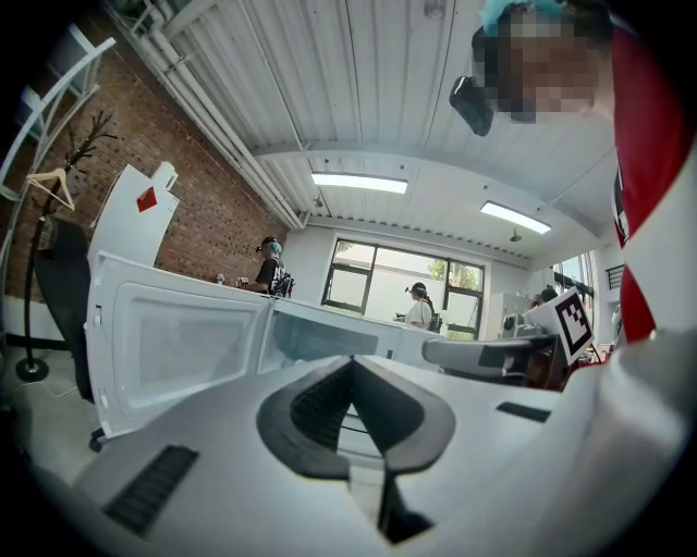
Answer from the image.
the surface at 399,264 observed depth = 3.22 metres.
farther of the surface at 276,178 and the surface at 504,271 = The surface at 504,271.
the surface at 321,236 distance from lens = 3.23 metres.
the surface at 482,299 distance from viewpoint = 2.87 metres.
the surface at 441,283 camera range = 3.06 metres.
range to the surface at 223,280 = 1.88 metres.
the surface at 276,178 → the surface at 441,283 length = 3.57 metres.
